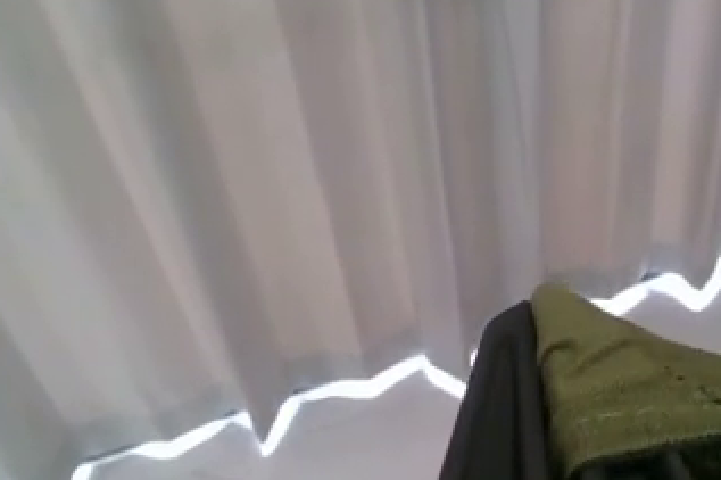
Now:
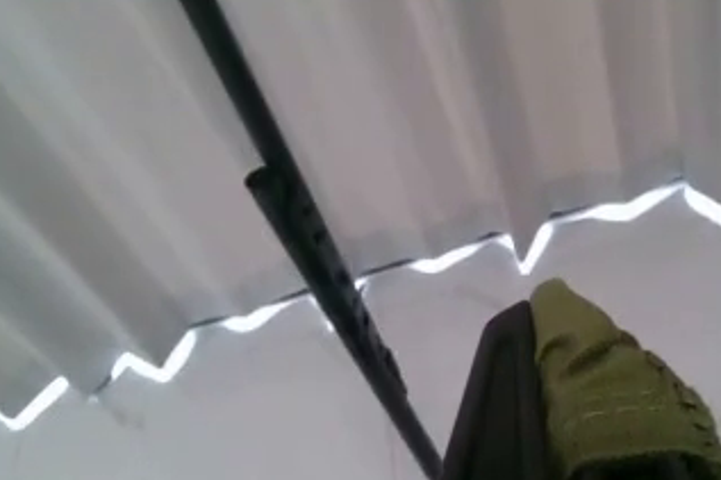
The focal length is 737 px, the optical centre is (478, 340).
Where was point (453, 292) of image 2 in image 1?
[188, 477]
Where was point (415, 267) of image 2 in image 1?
[144, 452]
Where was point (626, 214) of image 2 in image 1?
[370, 391]
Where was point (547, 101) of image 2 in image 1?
[282, 286]
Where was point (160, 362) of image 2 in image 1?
out of view
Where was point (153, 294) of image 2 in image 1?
out of view
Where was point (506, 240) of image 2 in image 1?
[245, 420]
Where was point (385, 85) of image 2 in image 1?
[105, 271]
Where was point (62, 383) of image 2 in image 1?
out of view
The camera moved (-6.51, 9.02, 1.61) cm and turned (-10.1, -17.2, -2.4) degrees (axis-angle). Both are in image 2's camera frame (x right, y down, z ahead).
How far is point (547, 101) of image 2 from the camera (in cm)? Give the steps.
Same point in image 1: (282, 286)
Lens distortion: small
Corrected for the turn = (282, 286) rotated by (10.1, 17.2, 2.4) degrees = (511, 152)
Shift in y = 152 − 101 = 51 px
Pixels from centre = 152 − 340 = -188 px
Depth = (focal length × move down − pixels from centre × move ahead) / shift = (737 × 9.02 − (-188) × 1.61) / 51 = (6647.74 − (-302.68)) / 51 = 6950.42 / 51 = 136.3 cm
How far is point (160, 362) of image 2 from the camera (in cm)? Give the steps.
Same point in image 1: out of view, so can't triangulate
Depth ≈ 155.1 cm
